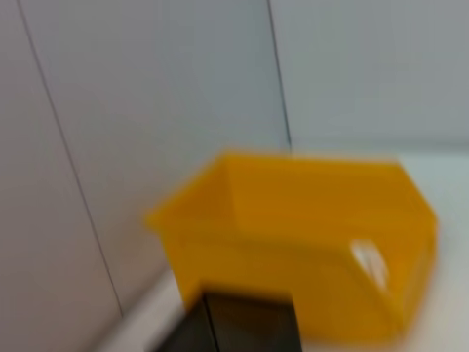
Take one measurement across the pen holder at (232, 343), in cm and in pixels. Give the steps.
Real size ≈ 9.5 cm
Opposite edges: (159, 343), (300, 343)
Size in pixels = 300 - 159 = 141 px
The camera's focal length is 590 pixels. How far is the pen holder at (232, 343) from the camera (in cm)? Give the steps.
Distance from the camera = focal length × real size / size in pixels = 590 × 9.5 / 141 = 39.8 cm
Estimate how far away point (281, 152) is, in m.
0.86
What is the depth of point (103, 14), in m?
0.53
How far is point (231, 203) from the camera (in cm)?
61.4
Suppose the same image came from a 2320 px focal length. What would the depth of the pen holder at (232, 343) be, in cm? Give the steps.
Distance from the camera = focal length × real size / size in pixels = 2320 × 9.5 / 141 = 156.3 cm
